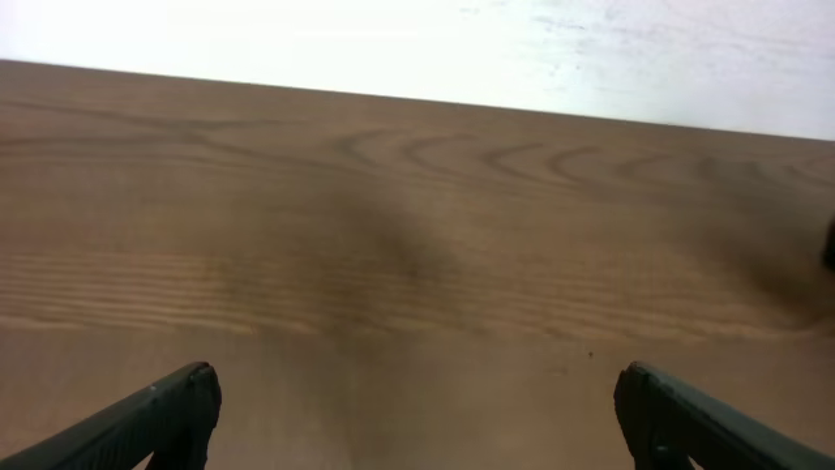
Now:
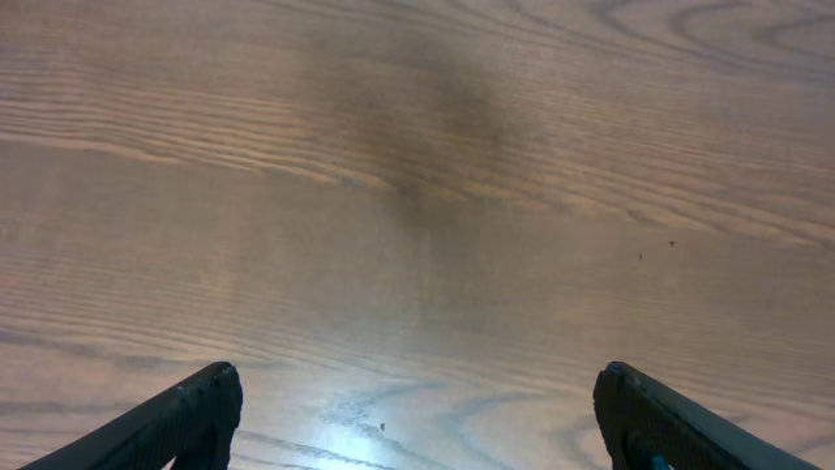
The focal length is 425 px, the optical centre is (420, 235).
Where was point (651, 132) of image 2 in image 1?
[551, 255]
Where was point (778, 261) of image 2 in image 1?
[685, 360]
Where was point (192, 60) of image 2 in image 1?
[106, 223]
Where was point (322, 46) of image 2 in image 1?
[242, 202]
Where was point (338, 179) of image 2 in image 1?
[257, 328]
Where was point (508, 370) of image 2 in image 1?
out of view
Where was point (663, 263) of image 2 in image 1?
[586, 375]
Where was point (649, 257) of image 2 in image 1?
[572, 372]
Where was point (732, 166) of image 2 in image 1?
[624, 277]
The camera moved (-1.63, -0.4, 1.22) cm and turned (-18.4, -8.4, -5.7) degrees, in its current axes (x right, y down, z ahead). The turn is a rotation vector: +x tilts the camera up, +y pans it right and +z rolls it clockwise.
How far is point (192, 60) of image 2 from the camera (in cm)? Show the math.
Match in image 1: (106, 223)
Lens distortion: small
Corrected for the turn = (106, 223) rotated by (18.4, 8.4, 5.7) degrees = (185, 60)
Parallax in x = 185 - 192 = -7 px, too small to triangulate
Estimated depth ~ 45.4 cm
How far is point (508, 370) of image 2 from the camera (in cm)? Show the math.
Match in image 1: out of view, so can't triangulate
Estimated depth ~ 40.7 cm
